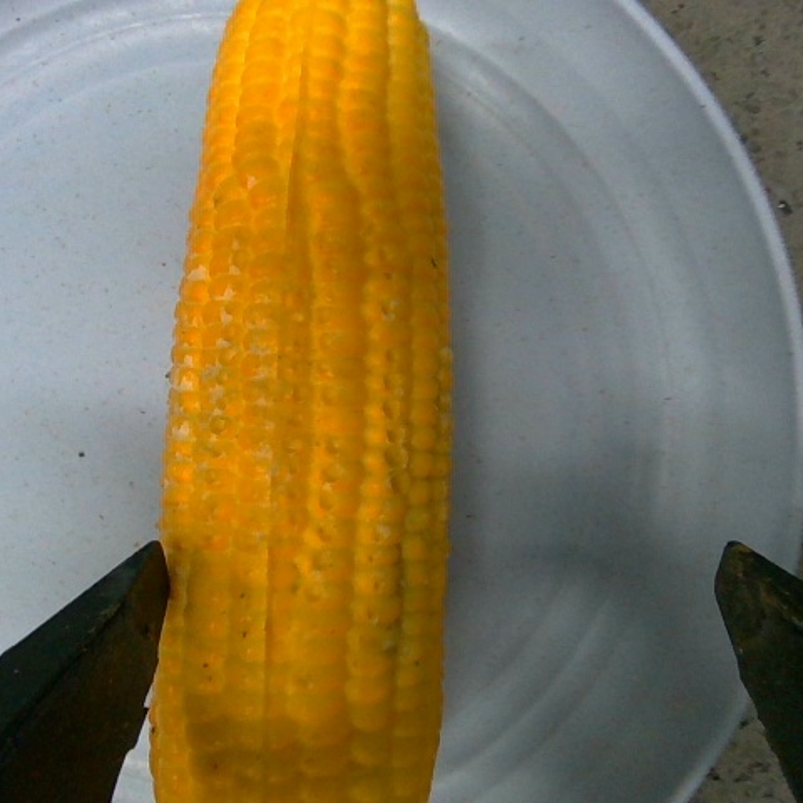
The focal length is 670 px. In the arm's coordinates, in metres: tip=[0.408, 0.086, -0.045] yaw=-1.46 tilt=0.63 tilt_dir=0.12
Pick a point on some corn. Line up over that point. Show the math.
Corn: pixel (317, 419)
Where the gripper would land: (426, 558)
Gap right in the picture ≈ -0.017 m
Gap up in the picture ≈ 0.020 m
Picture right, in the arm's axes = (cos(yaw), sin(yaw)) = (cos(-1.46), sin(-1.46)) = (0.111, -0.994)
Picture up, in the arm's axes = (-sin(yaw), cos(yaw)) = (0.994, 0.111)
Move = gap right × picture right + gap up × picture up = -0.017 × (0.111, -0.994) + 0.020 × (0.994, 0.111) = (0.018, 0.019) m
Goal = tip + move = (0.408, 0.086) + (0.018, 0.019) = (0.426, 0.105) m
Length of the move = √(0.018² + 0.019²) = 0.026 m
Lined up before the move (within 0.02 m)? 0.026 ≥ 0.02, so no
